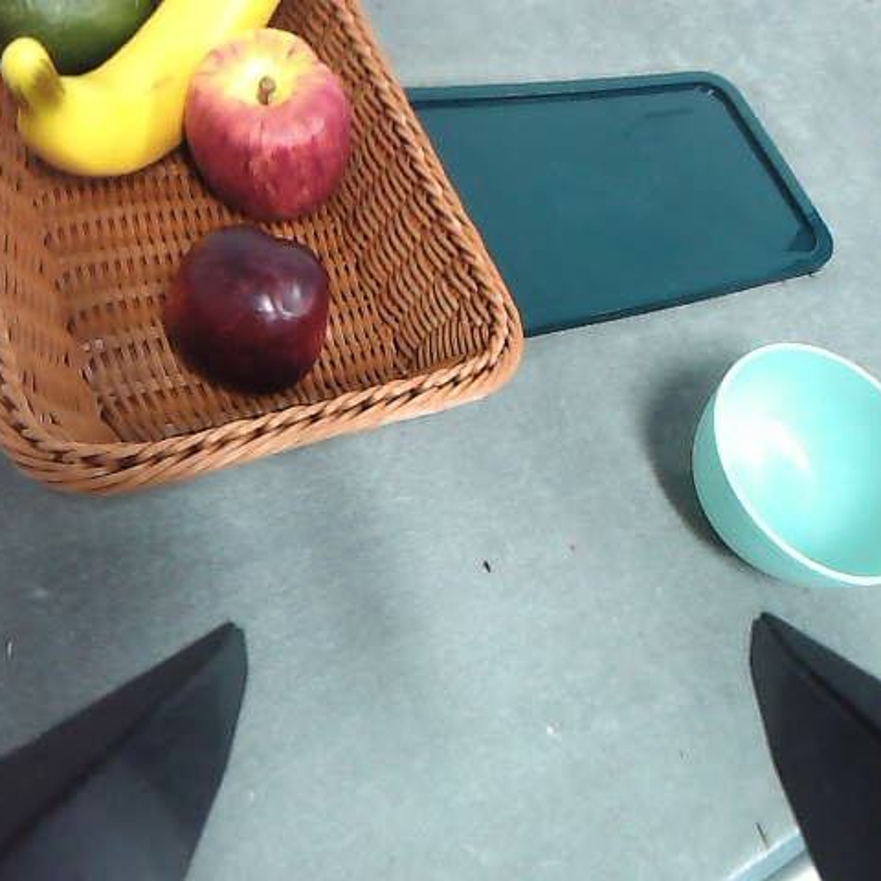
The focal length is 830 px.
The yellow banana - right of the hand or not? Return JSON.
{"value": false}
Lateral offset, tool tip to the red apple? (Unit: cm) Return JSON. Count right as positive.
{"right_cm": -9}
My fingers vs the dark maroon plum: how far apart, left to right? (Unit: cm) Return JSON. Use signs: + is right.
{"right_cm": -9}
Are my finger tips less than 20 centimetres off from the wicker basket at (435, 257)? Return JSON.
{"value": false}
in my own camera frame should I move up or down so I'm pointing straight at the yellow banana
Return JSON.
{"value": "up"}
how far do I still have to push forward to be even with the yellow banana
(Unit: cm) Return JSON.
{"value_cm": 26}
How far away along the pointing direction is the dark maroon plum from the gripper fingertips? (Unit: cm) Return JSON.
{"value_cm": 20}
